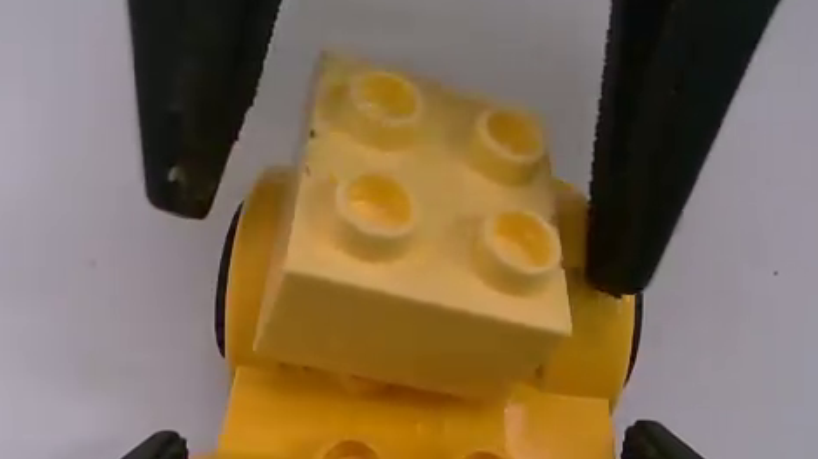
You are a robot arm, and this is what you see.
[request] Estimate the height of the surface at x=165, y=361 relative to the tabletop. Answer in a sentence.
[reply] It's 0mm up.
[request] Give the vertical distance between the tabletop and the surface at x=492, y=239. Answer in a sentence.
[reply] It's 48mm up.
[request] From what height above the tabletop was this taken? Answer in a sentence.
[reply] It's 106mm up.
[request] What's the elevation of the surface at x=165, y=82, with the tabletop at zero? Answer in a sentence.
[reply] It's 55mm up.
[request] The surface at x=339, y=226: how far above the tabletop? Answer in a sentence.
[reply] Its height is 50mm.
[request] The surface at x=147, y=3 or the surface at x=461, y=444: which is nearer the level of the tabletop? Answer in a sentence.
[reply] The surface at x=461, y=444 is lower.
